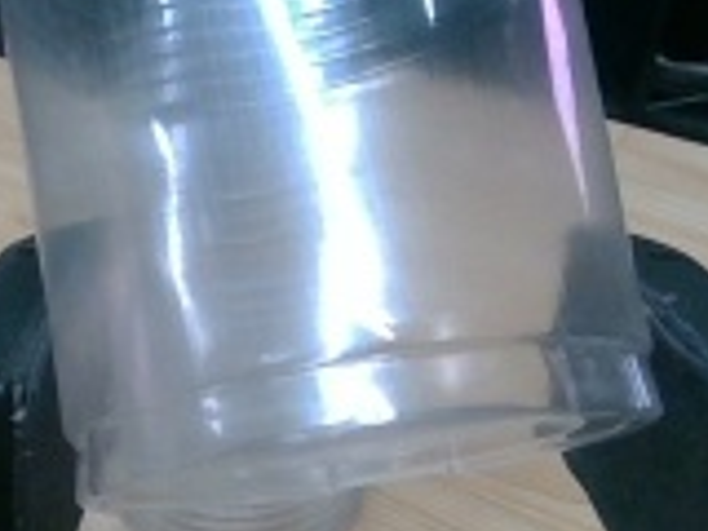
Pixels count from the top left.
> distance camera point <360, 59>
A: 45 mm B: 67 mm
B: 67 mm
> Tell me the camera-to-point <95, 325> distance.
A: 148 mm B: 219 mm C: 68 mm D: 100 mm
C: 68 mm
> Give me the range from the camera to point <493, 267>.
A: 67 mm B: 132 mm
A: 67 mm
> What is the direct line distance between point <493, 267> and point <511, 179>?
7 mm
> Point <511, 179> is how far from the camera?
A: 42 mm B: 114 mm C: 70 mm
C: 70 mm
